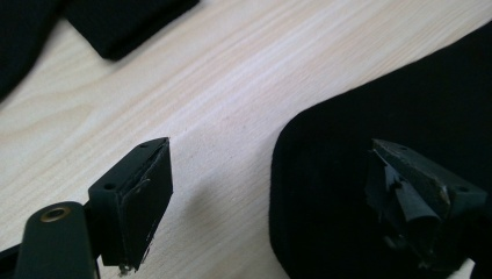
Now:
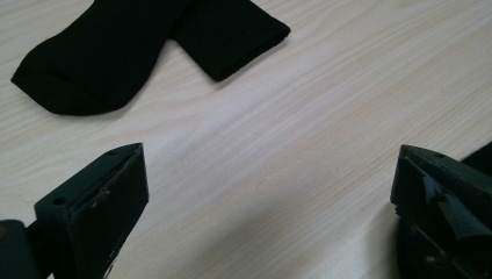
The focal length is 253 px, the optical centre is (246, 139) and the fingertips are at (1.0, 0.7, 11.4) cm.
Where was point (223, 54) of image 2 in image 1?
[115, 25]
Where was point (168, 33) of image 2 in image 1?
[54, 9]
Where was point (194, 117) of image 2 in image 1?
[82, 108]
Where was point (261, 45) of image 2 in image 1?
[163, 10]
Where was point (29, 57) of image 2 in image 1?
out of view
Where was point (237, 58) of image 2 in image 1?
[129, 29]
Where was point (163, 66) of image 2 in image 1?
[52, 51]
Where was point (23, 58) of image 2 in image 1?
out of view
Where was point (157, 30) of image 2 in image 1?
[39, 7]
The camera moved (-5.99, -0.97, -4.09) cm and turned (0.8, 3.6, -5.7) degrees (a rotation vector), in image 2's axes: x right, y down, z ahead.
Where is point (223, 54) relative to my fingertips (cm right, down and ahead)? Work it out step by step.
Match in image 1: (115, 25)
Lens distortion: small
Without the rotation = (115, 25) rotated by (-0.8, -3.6, 5.7) degrees = (107, 12)
Disparity in x = 107 - 223 = -116 px
Pixels from centre = 107 - 246 = -139 px
Depth = (focal length * move right - pixels from centre * move ahead) / disparity = (253 * (-5.99) - (-139) * (-4.09)) / (-116) = (-1515.47 - 568.51) / (-116) = -2083.98 / (-116) = 18.0 cm
Right of the camera = (x - centre x) * depth / focal length = (223 - 246) * 18.0 / 253 = -1.6 cm
Down from the camera = (y - centre y) * depth / focal length = (54 - 139) * 18.0 / 253 = -6.0 cm
Offset = (right, down, depth) - fingertips = (-1.6, -6.0, 18.0) - (1.0, 0.7, 11.4) = (-2.6, -6.7, 6.6) cm
Would closing now pinch that exact spot? no
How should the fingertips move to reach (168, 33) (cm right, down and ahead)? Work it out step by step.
Match in image 1: (54, 9)
Lens distortion: small
Without the rotation = (54, 9) rotated by (-0.8, -3.6, 5.7) degrees = (44, -13)
Disparity in x = 44 - 168 = -124 px
Pixels from centre = 44 - 246 = -202 px
Depth = (focal length * move right - pixels from centre * move ahead) / disparity = (253 * (-5.99) - (-202) * (-4.09)) / (-124) = (-1515.47 - 826.18) / (-124) = -2341.65 / (-124) = 18.9 cm
Right of the camera = (x - centre x) * depth / focal length = (168 - 246) * 18.9 / 253 = -5.8 cm
Down from the camera = (y - centre y) * depth / focal length = (33 - 139) * 18.9 / 253 = -7.9 cm
Offset = (right, down, depth) - fingertips = (-5.8, -7.9, 18.9) - (1.0, 0.7, 11.4) = (-6.8, -8.6, 7.5) cm
Would closing now pinch that exact spot? no
